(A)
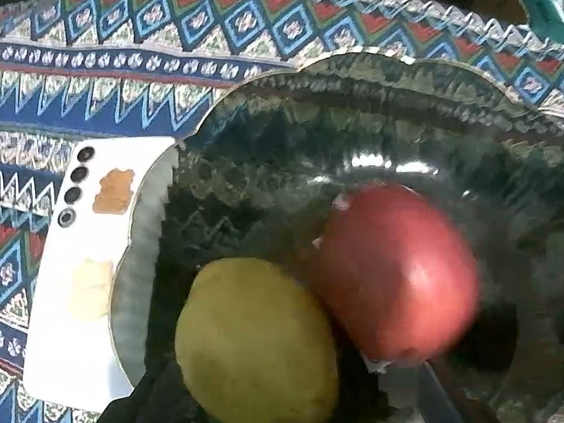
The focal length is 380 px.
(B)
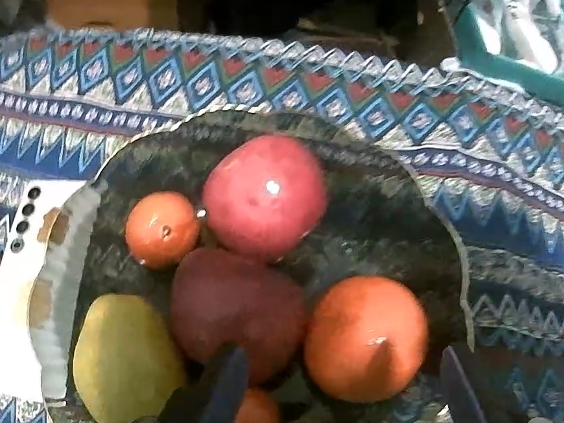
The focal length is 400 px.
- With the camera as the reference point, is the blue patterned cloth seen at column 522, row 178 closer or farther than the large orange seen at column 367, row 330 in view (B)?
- farther
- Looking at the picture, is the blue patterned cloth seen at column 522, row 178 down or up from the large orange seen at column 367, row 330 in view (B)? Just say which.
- up
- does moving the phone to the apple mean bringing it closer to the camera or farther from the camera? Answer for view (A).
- closer
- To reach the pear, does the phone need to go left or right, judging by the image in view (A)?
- right
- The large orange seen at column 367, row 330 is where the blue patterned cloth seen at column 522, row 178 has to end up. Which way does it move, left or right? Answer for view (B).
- left
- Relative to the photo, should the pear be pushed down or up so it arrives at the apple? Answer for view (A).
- up
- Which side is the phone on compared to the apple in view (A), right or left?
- left
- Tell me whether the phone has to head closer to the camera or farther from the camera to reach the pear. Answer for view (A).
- closer
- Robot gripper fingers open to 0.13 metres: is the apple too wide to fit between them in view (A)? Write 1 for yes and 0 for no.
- 0
